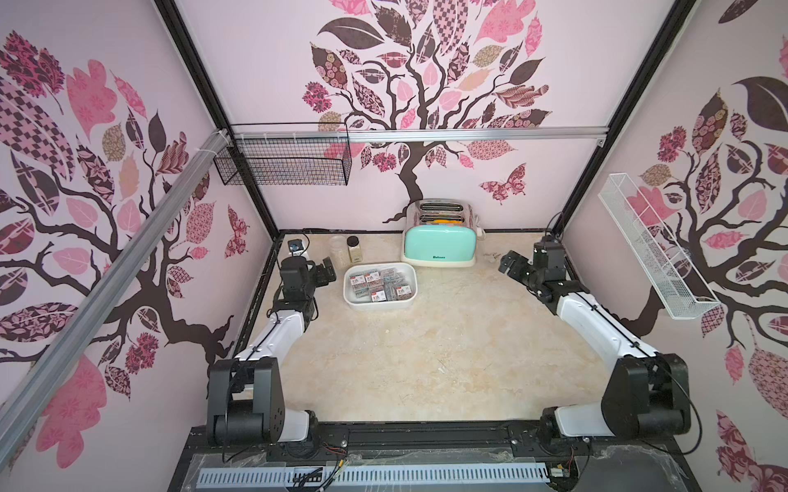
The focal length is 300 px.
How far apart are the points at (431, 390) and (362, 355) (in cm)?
23.0
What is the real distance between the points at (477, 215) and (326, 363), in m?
0.776
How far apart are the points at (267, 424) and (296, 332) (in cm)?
20.5
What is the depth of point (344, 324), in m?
0.988
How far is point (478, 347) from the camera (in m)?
0.922
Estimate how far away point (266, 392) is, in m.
0.433
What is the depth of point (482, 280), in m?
1.079
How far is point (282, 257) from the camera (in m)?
1.175
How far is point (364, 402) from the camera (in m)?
0.831
